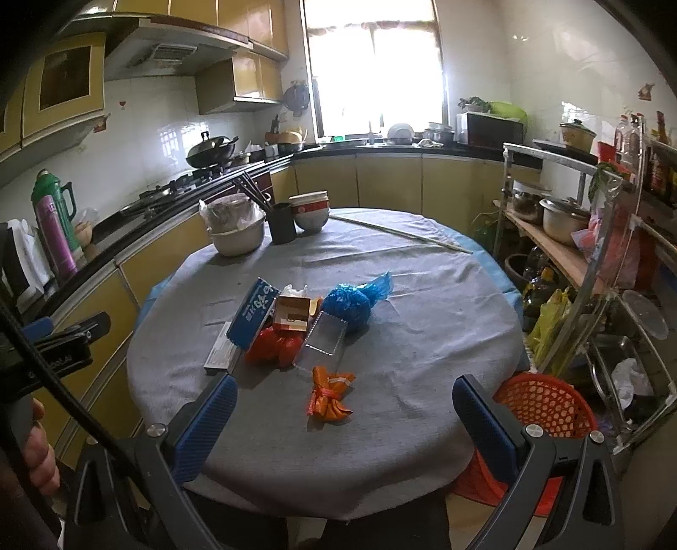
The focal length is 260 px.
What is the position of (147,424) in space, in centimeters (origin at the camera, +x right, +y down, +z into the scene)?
(-30.1, 19.4, 28.2)

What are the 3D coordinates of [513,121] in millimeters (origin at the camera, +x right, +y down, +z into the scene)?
(1181, -1223, 1185)

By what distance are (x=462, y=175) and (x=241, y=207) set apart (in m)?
1.416

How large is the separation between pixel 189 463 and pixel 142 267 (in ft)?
2.614

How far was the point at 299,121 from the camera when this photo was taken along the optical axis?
184.2 cm

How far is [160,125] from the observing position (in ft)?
3.190

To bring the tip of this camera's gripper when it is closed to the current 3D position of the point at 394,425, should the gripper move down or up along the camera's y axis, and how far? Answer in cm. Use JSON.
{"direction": "down", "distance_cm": 11.0}

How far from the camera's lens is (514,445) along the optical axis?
0.059m

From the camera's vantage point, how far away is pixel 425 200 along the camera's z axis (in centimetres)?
156.4

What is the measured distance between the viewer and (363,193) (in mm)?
1630

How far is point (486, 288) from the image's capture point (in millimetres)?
437

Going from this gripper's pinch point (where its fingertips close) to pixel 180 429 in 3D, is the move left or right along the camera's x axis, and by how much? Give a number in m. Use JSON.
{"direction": "left", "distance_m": 0.056}

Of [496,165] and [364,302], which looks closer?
[364,302]

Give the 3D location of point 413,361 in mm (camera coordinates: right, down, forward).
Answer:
(98, 87, 344)

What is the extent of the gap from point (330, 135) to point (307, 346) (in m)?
2.250

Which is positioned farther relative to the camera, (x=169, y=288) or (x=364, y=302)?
(x=169, y=288)

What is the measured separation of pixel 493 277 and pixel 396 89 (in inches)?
80.06

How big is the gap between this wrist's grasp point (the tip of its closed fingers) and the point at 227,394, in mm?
59

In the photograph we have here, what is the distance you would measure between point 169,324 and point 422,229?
692mm

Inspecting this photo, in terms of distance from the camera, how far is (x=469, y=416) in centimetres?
8.9

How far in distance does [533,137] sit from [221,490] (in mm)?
2220

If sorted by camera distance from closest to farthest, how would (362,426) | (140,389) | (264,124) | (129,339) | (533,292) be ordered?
(362,426) → (140,389) → (129,339) → (533,292) → (264,124)

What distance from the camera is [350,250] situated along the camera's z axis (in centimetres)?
63.1

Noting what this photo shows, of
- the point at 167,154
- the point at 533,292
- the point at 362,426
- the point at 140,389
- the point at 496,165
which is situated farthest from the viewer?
the point at 496,165

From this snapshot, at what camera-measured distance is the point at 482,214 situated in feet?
4.956

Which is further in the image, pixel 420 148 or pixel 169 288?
pixel 420 148

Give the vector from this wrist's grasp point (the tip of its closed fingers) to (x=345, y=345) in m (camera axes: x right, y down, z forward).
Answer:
(0.003, 0.033, 0.254)
